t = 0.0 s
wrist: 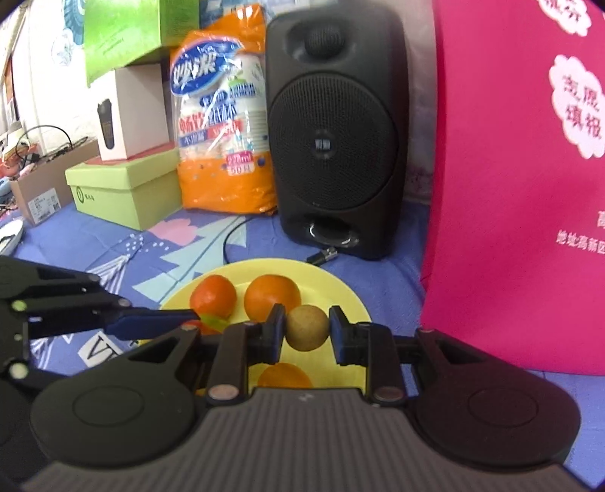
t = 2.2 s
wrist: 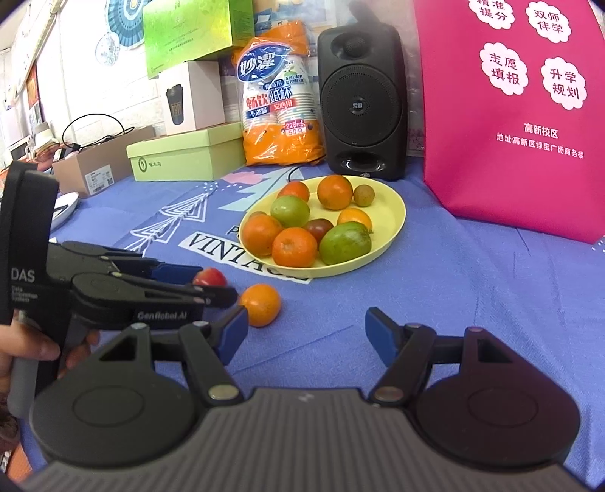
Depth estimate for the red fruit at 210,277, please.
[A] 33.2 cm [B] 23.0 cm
[B] 23.0 cm
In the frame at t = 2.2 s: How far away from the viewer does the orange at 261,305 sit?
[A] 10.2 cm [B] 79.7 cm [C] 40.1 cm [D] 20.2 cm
[D] 20.2 cm
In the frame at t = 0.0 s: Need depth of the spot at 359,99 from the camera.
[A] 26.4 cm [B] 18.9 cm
[B] 18.9 cm
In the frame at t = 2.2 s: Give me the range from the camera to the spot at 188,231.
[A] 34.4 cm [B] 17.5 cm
[A] 34.4 cm
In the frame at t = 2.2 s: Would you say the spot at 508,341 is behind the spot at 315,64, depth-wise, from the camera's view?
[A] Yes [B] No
[B] No
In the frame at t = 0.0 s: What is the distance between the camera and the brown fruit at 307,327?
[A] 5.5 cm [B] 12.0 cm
[B] 12.0 cm
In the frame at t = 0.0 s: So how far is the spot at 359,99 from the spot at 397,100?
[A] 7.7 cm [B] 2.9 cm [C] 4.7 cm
[B] 2.9 cm
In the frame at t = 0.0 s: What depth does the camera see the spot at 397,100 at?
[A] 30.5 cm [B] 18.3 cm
[B] 18.3 cm
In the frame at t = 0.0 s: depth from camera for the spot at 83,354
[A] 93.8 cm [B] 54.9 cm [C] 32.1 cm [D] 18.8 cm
[D] 18.8 cm
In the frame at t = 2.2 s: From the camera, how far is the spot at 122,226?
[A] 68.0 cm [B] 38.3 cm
[B] 38.3 cm
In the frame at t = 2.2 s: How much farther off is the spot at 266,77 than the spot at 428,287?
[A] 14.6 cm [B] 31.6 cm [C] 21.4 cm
[C] 21.4 cm
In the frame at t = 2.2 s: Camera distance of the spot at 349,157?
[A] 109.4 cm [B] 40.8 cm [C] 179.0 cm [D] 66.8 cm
[B] 40.8 cm
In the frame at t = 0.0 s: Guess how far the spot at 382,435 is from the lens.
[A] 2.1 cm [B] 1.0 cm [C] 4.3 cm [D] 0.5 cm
[C] 4.3 cm
